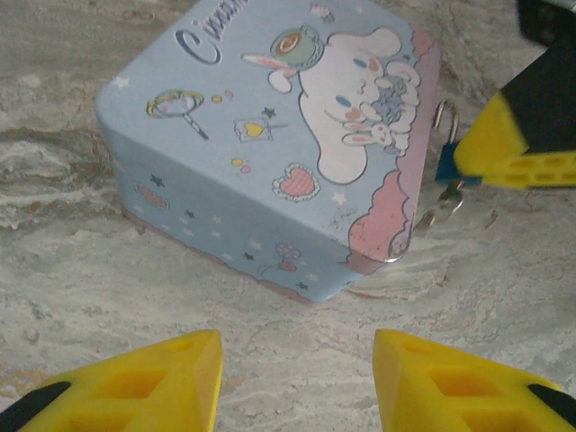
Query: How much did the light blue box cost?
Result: I can't tell what the box cost from this photo.
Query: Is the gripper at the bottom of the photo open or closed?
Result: The gripper is open, with a clear gap between its yellow fingers.
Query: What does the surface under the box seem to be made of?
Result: It seems to be made of stone, or something with a marble-like pattern.
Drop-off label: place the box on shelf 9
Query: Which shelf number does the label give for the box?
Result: The label gives shelf 9.
Query: Distance of the point at (x=33, y=172) from the lens? I need it in cm.
Result: It's about 18.0 cm away.
